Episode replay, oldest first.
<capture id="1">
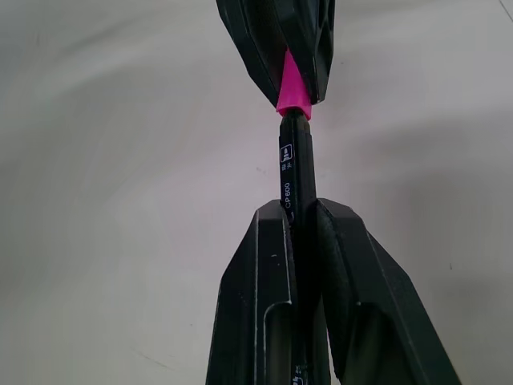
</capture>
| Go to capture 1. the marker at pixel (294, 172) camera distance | 9.8 cm |
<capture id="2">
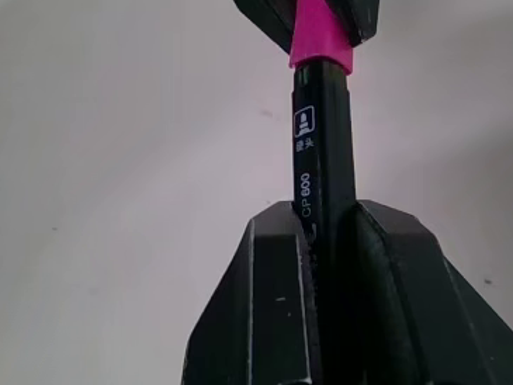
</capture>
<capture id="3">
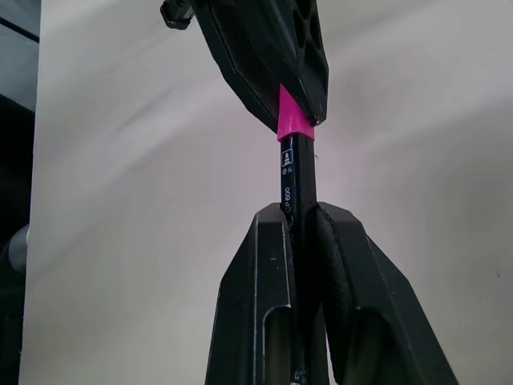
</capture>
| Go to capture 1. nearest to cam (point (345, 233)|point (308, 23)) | point (345, 233) |
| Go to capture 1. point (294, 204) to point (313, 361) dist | 4.1 cm |
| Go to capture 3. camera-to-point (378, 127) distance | 19.4 cm |
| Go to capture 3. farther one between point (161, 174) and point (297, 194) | point (161, 174) |
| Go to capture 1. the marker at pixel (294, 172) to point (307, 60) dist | 3.8 cm |
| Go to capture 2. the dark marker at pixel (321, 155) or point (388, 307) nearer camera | point (388, 307) |
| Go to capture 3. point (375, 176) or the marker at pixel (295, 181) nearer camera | the marker at pixel (295, 181) |
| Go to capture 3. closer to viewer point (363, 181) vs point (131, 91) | point (363, 181) |
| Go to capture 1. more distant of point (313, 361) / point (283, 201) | point (283, 201) |
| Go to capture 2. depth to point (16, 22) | 21.8 cm |
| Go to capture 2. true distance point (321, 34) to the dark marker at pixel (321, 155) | 2.3 cm |
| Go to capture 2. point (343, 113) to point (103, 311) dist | 10.8 cm |
